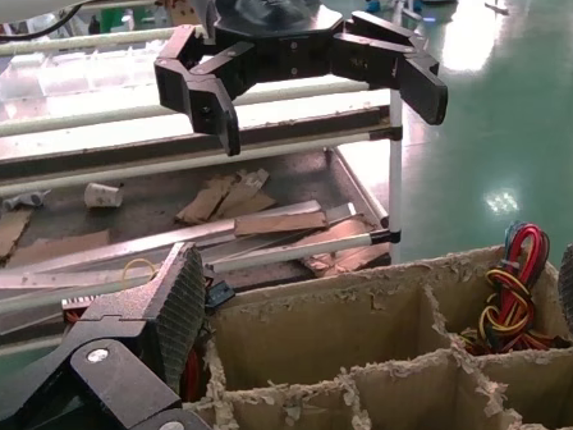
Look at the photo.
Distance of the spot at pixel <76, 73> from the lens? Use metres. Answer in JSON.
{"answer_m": 1.47}

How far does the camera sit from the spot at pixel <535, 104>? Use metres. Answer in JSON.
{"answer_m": 3.31}

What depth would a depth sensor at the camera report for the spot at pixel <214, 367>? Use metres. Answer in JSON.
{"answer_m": 0.42}

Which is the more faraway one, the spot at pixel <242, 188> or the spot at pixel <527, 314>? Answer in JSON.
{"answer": "spot at pixel <242, 188>"}

